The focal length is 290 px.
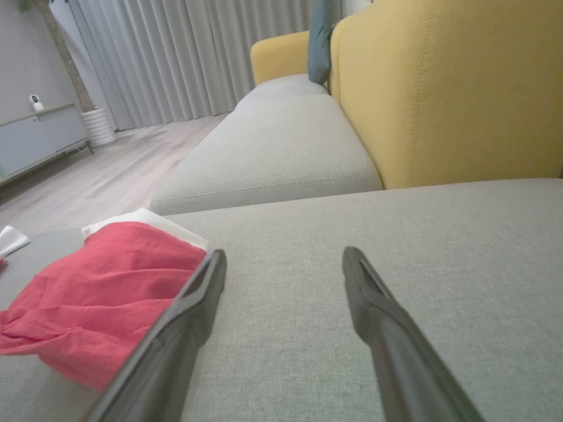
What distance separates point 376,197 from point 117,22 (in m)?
4.159

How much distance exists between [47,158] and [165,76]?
5.895 feet

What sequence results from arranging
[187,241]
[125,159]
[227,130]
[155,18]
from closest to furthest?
[187,241]
[227,130]
[125,159]
[155,18]

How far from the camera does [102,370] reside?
18.4 centimetres

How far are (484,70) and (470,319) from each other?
419 millimetres

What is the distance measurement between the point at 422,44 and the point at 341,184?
0.277 metres

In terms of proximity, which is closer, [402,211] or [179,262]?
[179,262]

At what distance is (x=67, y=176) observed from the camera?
237.7cm

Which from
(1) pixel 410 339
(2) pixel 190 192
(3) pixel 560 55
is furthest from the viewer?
(2) pixel 190 192

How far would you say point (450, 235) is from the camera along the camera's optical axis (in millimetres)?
314

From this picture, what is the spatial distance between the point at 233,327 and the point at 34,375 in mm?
186

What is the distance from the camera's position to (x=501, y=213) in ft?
1.124

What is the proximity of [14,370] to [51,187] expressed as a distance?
2.429 meters

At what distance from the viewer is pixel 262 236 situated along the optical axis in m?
0.371

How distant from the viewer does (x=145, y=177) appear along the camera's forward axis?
77.69 inches

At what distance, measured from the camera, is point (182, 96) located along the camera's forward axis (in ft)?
12.234

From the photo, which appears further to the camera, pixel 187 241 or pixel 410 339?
pixel 187 241

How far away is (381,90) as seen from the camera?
63.8cm

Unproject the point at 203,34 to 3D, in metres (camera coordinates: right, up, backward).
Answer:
(-0.893, 2.012, -3.415)

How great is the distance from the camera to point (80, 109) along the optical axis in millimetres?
3136

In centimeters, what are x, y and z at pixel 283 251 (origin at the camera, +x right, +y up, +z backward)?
(0.2, -4.7, -33.3)

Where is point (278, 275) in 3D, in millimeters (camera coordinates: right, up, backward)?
(-3, -67, -296)

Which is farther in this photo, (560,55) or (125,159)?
(125,159)
